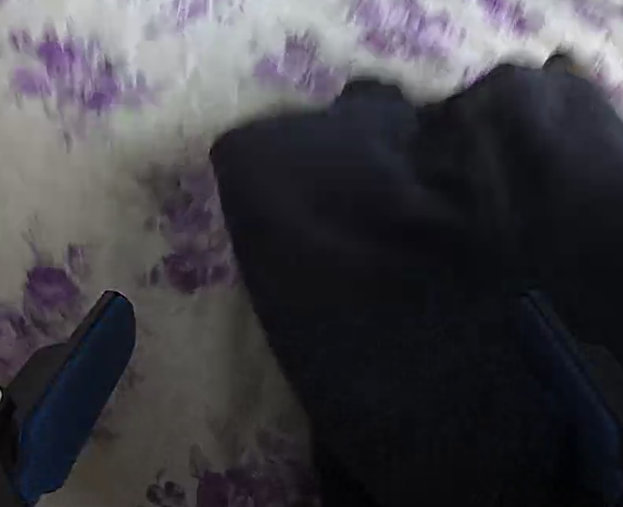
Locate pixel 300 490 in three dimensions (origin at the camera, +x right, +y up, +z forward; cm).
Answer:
(-0.3, -6.7, 12.3)

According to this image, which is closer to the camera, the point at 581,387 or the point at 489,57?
the point at 581,387

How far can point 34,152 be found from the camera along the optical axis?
137 mm

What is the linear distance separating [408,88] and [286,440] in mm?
181

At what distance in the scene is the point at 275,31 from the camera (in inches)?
8.66

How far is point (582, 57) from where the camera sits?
287 millimetres

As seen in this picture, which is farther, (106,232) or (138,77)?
(138,77)

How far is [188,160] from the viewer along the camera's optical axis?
170mm

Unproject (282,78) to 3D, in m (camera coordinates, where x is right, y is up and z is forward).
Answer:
(-0.014, 0.078, 0.207)

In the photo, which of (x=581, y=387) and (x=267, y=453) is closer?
(x=581, y=387)

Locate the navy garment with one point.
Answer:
(445, 280)

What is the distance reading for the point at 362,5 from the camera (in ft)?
0.809

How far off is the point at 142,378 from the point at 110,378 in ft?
0.080

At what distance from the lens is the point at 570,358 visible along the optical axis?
90mm

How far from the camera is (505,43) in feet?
0.885

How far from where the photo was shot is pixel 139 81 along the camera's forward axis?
17.6 centimetres

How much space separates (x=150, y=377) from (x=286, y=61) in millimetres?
155
